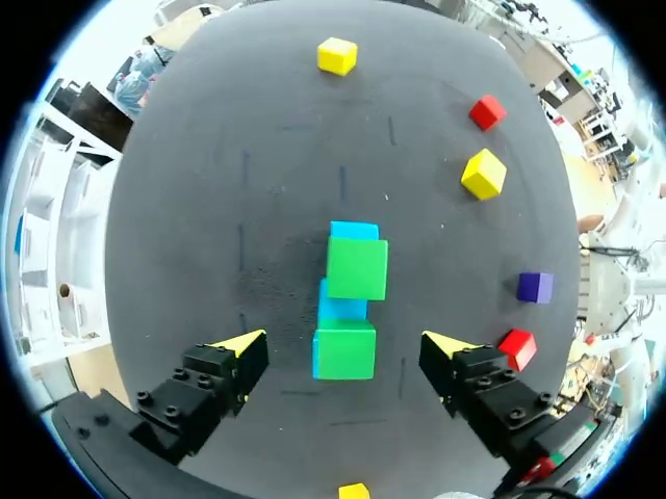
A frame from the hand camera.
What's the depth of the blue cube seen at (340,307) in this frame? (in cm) That's 13.6 centimetres.
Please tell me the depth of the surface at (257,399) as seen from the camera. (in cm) The camera is 15.4 centimetres from the surface at (257,399).
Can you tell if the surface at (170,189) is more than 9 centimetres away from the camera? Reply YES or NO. YES
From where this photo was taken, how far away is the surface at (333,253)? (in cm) 10.9 centimetres, roughly.
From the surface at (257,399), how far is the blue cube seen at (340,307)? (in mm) Around 125 millimetres.
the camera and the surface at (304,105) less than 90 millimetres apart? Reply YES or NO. NO
